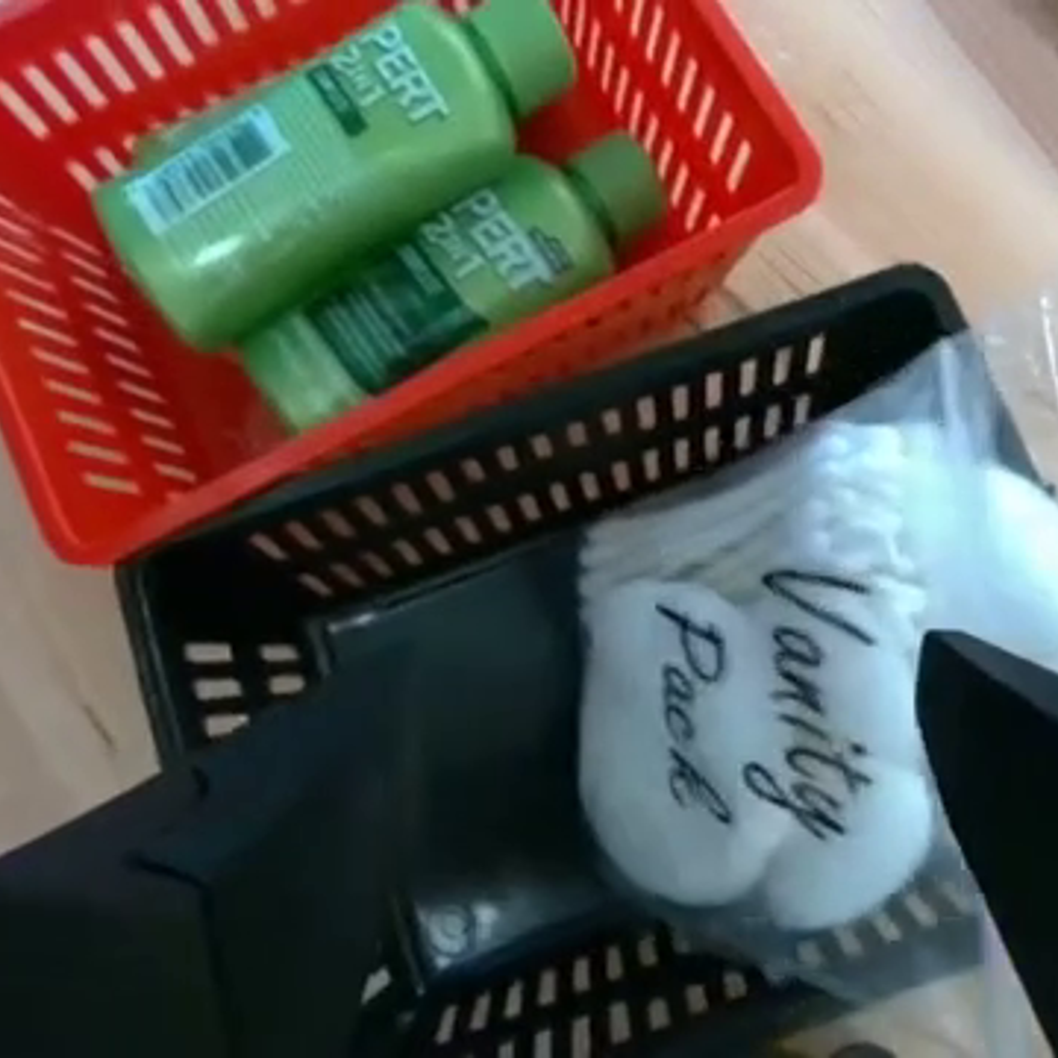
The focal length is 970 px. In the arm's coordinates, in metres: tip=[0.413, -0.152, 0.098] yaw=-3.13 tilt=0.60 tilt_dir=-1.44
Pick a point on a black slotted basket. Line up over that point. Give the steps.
Black slotted basket: at (521, 504)
Where the gripper would land: (694, 709)
Error right in the image ≈ -0.034 m
Error up in the image ≈ 0.043 m
Image right, in the arm's axes = (cos(yaw), sin(yaw)) = (cos(-3.13), sin(-3.13)) = (-1.000, -0.012)
Image up, in the arm's axes = (-sin(yaw), cos(yaw)) = (0.012, -1.000)
Move = error right * image right + error up * image up = -0.034 * (-1.000, -0.012) + 0.043 * (0.012, -1.000) = (0.035, -0.043) m
New position = tip + move = (0.413, -0.152) + (0.035, -0.043) = (0.448, -0.195) m
Length of the move = sqrt(0.035^2 + (-0.043)^2) = 0.055 m
Lined up before the move (within 0.02 m)? 0.055 >= 0.02, so no
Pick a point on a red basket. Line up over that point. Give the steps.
Red basket: at (80, 442)
Where the gripper would land: (694, 709)
Error right in the image ≈ -0.114 m
Error up in the image ≈ 0.049 m
Image right, in the arm's axes = (cos(yaw), sin(yaw)) = (cos(-3.13), sin(-3.13)) = (-1.000, -0.012)
Image up, in the arm's axes = (-sin(yaw), cos(yaw)) = (0.012, -1.000)
Move = error right * image right + error up * image up = -0.114 * (-1.000, -0.012) + 0.049 * (0.012, -1.000) = (0.115, -0.048) m
New position = tip + move = (0.413, -0.152) + (0.115, -0.048) = (0.528, -0.200) m
Length of the move = sqrt(0.115^2 + (-0.048)^2) = 0.125 m
Lined up before the move (within 0.02 m)? 0.125 >= 0.02, so no
